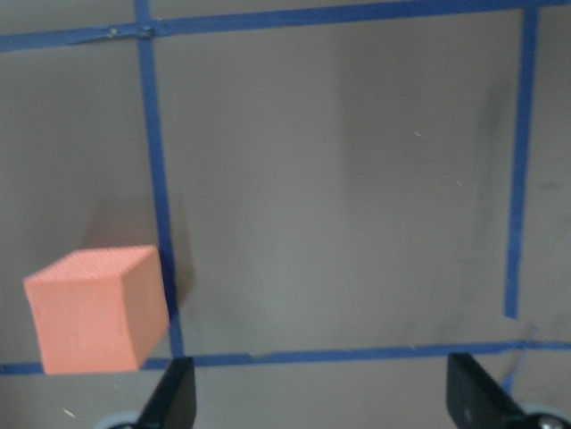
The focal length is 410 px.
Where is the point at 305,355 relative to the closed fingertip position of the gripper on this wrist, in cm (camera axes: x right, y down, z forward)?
(0.2, 4.5, 14.6)

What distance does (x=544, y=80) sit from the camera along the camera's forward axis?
0.260 m

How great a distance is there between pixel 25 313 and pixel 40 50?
18.6 centimetres

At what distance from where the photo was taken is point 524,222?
11.04 inches

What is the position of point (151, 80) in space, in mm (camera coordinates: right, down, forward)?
(-87, -87, 267)

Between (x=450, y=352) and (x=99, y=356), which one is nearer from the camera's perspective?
(x=99, y=356)

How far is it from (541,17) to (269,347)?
0.922 ft

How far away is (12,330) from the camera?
1.014 ft

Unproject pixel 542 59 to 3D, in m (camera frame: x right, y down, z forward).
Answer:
(0.160, -0.098, 0.257)

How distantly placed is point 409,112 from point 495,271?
0.126 meters

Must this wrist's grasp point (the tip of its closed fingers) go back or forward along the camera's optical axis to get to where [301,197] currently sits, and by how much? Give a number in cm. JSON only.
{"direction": "forward", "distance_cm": 12.1}

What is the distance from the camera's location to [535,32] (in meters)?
0.254

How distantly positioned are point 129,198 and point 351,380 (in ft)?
0.681

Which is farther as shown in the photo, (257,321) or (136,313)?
(257,321)

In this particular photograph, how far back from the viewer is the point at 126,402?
320 millimetres

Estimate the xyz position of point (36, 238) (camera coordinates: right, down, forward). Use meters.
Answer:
(-0.178, 0.016, 0.293)

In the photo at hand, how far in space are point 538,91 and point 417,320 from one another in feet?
0.562

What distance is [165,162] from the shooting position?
0.278m

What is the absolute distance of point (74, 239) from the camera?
29.2 centimetres

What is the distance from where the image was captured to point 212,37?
260 mm

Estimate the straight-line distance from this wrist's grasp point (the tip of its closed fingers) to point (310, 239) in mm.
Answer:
133

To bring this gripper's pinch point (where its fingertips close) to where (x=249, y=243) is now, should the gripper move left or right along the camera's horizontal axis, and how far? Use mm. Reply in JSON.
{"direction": "left", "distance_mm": 38}

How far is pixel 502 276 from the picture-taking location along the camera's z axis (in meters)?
0.289

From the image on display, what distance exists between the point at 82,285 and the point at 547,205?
0.978 ft

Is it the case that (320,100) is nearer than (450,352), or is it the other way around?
(320,100)
